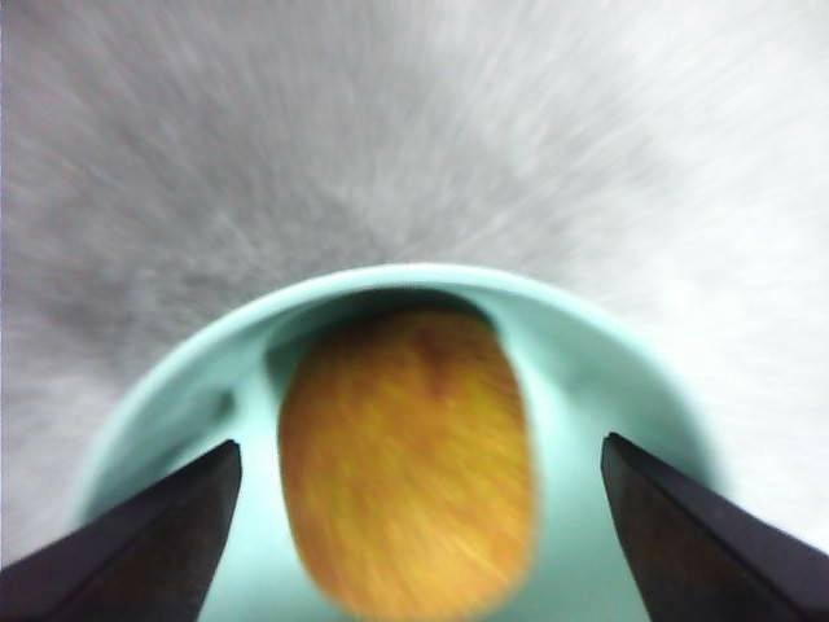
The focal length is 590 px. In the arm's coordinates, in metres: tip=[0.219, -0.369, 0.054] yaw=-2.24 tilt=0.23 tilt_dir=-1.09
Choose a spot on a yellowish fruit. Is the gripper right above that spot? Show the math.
Yellowish fruit: pixel (408, 454)
Going straight down, the gripper lands at: (428, 453)
Offset right in the image: about -0.005 m
Offset up in the image: about 0.004 m
Image right, in the arm's axes = (cos(yaw), sin(yaw)) = (cos(-2.24), sin(-2.24)) = (-0.620, -0.784)
Image up, in the arm's axes = (-sin(yaw), cos(yaw)) = (0.784, -0.620)
Move = offset right * image right + offset up * image up = -0.005 * (-0.620, -0.784) + 0.004 * (0.784, -0.620) = (0.006, 0.001) m
Goal = tip + move = (0.219, -0.369) + (0.006, 0.001) = (0.225, -0.368) m
Length of the move = sqrt(0.006^2 + 0.001^2) = 0.006 m
Lined up (within 0.02 m)? 0.006 < 0.02, so yes
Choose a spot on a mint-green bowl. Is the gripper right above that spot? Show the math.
Mint-green bowl: pixel (609, 376)
Going straight down, the gripper lands at: (428, 453)
Offset right in the image: about 0.051 m
Offset up in the image: about 0.008 m
Image right, in the arm's axes = (cos(yaw), sin(yaw)) = (cos(-2.24), sin(-2.24)) = (-0.620, -0.784)
Image up, in the arm's axes = (-sin(yaw), cos(yaw)) = (0.784, -0.620)
Move = offset right * image right + offset up * image up = 0.051 * (-0.620, -0.784) + 0.008 * (0.784, -0.620) = (-0.025, -0.045) m
Goal = tip + move = (0.219, -0.369) + (-0.025, -0.045) = (0.194, -0.414) m
Length of the move = sqrt((-0.025)^2 + (-0.045)^2) = 0.051 m
Lined up (within 0.02 m)? 0.051 >= 0.02, so no
